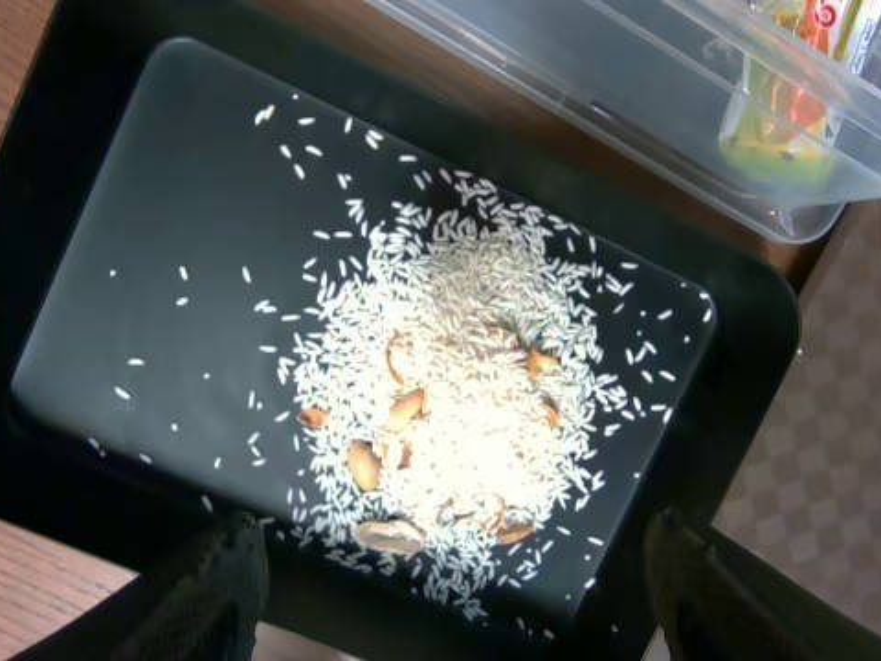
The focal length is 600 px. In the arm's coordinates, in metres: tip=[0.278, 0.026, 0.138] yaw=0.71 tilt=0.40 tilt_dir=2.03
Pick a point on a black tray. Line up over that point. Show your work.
Black tray: pixel (114, 511)
Where the gripper would land: (413, 393)
Gap right in the picture ≈ -0.112 m
Gap up in the picture ≈ -0.042 m
Picture right, in the arm's axes = (cos(yaw), sin(yaw)) = (cos(0.71), sin(0.71)) = (0.758, 0.652)
Picture up, in the arm's axes = (-sin(yaw), cos(yaw)) = (-0.652, 0.758)
Move = gap right × picture right + gap up × picture up = -0.112 × (0.758, 0.652) + (-0.042) × (-0.652, 0.758) = (-0.058, -0.105) m
Target = tip + move = (0.278, 0.026) + (-0.058, -0.105) = (0.220, -0.079) m
Length of the move = √((-0.058)² + (-0.105)²) = 0.120 m
Already lined up (within 0.02 m)? 0.120 ≥ 0.02, so no
